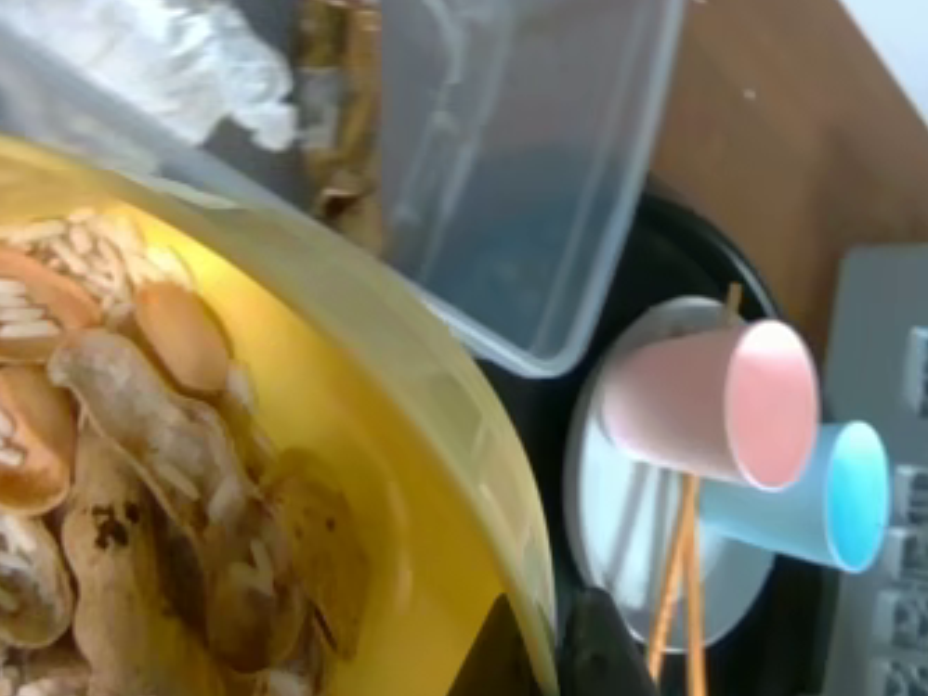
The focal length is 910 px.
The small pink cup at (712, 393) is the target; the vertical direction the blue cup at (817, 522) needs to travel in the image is up.
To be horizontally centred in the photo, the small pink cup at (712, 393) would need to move left.
